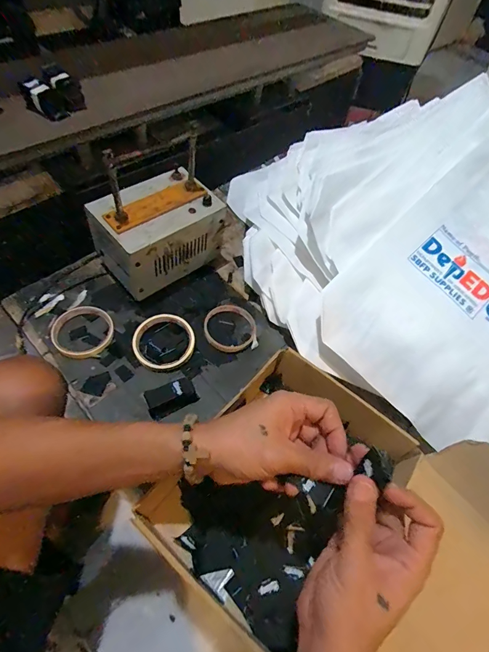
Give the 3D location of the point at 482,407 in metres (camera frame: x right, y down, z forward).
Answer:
(0.324, 0.111, 0.481)

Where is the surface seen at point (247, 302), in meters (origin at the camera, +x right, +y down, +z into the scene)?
(0.005, -0.040, 0.605)

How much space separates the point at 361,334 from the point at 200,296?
26.3 centimetres

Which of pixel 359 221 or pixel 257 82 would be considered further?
pixel 257 82

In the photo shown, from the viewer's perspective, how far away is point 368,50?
1.233 m

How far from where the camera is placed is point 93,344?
524 millimetres

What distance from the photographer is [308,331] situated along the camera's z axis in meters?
0.526

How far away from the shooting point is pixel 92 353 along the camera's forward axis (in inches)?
20.03

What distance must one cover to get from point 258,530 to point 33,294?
471 millimetres

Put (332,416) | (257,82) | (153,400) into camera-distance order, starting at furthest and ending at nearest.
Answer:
(257,82) > (153,400) > (332,416)

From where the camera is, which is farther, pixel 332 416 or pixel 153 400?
pixel 153 400

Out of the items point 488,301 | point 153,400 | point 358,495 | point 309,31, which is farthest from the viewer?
point 309,31

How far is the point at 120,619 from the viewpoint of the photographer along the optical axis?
642mm

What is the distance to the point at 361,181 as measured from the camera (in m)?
0.555

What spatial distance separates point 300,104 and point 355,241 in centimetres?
50.3

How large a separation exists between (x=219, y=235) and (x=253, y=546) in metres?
0.446

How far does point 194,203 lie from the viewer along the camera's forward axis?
21.20 inches

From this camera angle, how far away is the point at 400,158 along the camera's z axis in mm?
581

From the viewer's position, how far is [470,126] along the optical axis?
1.955 feet

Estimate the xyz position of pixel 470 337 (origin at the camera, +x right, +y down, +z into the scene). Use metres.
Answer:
(0.320, 0.016, 0.501)

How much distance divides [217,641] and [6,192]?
0.868 m

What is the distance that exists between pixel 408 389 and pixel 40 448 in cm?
42.9
